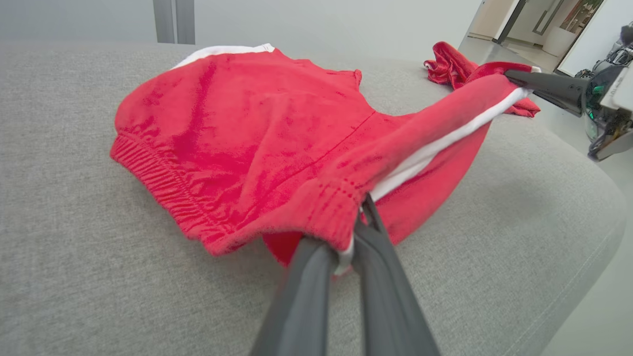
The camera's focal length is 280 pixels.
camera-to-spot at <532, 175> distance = 13.0 in
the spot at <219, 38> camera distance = 26.3 in
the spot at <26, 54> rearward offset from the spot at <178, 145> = 2.9 in
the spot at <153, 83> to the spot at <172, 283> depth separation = 2.4 in
